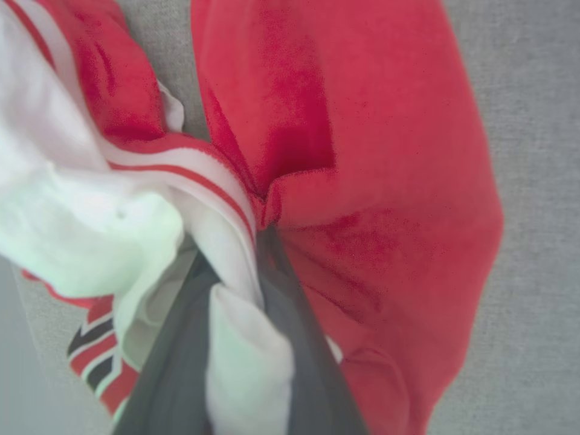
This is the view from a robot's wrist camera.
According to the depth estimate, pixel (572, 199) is 12.6 centimetres from the camera.
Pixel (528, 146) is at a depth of 12.2 centimetres.
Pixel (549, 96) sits 11.7 centimetres from the camera.
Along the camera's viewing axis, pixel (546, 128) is 12.0 centimetres out.
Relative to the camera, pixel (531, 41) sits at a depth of 11.3 centimetres.
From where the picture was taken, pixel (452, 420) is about 16.3 centimetres away.
